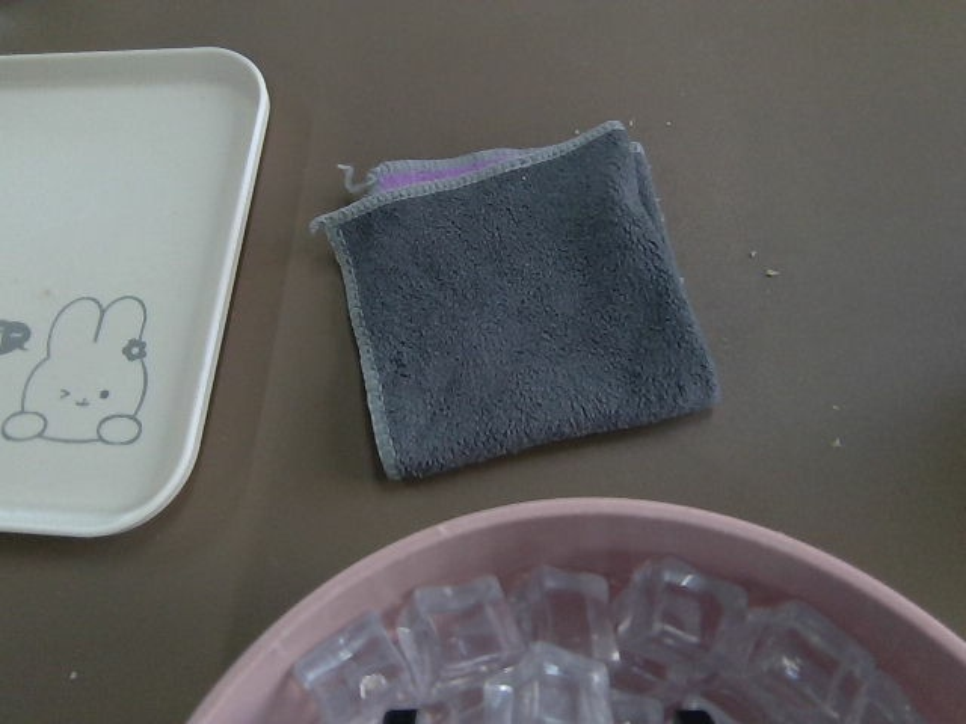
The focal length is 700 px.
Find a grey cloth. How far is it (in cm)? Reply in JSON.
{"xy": [521, 315], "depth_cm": 26.2}
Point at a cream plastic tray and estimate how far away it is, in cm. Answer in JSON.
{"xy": [132, 147], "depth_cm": 32.2}
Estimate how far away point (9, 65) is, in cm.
34.0
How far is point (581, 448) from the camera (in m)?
0.251
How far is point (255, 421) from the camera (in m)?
0.269
